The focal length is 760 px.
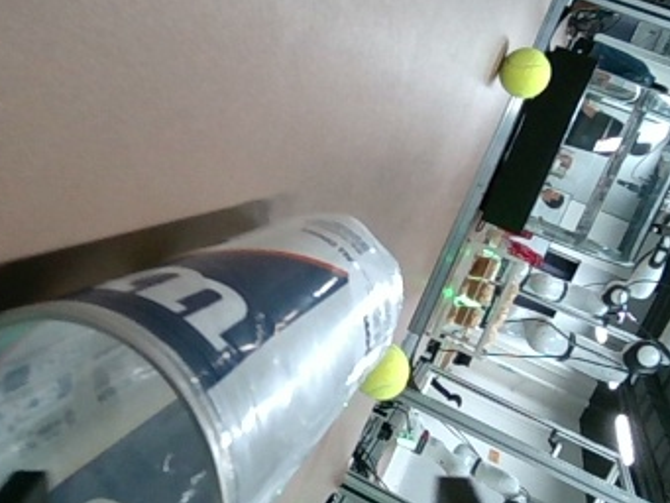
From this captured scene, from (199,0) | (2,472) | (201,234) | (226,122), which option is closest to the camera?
(2,472)

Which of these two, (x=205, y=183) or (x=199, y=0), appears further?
(x=205, y=183)

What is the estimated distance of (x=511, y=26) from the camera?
97.4 cm

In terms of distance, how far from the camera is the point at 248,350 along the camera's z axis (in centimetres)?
18.0

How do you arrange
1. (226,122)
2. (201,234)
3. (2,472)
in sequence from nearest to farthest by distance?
(2,472)
(226,122)
(201,234)

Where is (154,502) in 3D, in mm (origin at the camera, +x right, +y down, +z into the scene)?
(-43, 60, 179)

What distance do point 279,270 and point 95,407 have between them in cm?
6.6

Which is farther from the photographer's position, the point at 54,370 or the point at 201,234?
the point at 201,234

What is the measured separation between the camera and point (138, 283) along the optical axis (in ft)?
0.592

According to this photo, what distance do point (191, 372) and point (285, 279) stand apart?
0.070m

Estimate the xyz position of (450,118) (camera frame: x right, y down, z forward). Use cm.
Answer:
(11.8, -13.7, 79.0)

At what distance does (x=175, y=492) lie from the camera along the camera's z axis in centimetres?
17.9

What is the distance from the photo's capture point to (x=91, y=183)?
0.191 metres

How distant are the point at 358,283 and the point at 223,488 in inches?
5.06

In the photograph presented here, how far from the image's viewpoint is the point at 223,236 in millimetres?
300

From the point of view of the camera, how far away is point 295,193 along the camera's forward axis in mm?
369

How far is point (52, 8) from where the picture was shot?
148 mm

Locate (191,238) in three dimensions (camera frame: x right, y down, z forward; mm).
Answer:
(-51, -5, 269)

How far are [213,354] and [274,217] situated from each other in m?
0.190

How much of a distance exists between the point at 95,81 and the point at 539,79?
3.069 feet

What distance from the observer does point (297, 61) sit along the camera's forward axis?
294mm

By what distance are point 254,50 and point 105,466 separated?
0.140m
